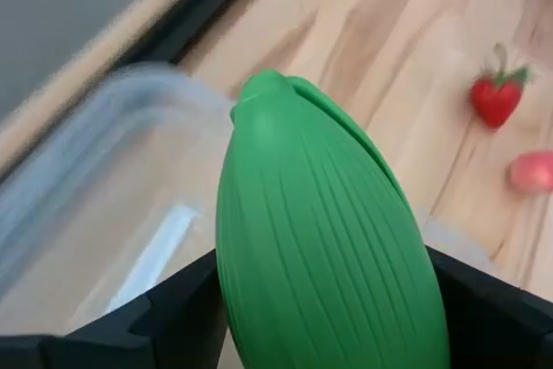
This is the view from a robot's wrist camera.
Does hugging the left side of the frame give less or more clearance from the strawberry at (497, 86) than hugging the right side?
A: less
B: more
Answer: B
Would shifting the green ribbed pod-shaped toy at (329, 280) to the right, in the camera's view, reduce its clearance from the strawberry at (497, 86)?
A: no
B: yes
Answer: B
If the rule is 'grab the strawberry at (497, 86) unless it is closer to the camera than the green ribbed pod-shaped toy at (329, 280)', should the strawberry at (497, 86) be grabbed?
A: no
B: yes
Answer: B
